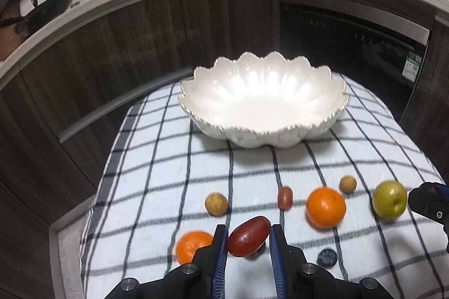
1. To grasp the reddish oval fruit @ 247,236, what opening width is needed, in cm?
Roughly 1.7 cm.
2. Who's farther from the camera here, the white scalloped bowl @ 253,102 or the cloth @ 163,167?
The white scalloped bowl is the more distant one.
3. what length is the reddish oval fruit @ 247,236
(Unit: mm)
Around 31 mm long.
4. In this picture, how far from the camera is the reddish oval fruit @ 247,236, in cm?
Close to 11.2 cm.
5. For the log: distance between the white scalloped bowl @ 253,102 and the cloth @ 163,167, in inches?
roughly 8.2 in
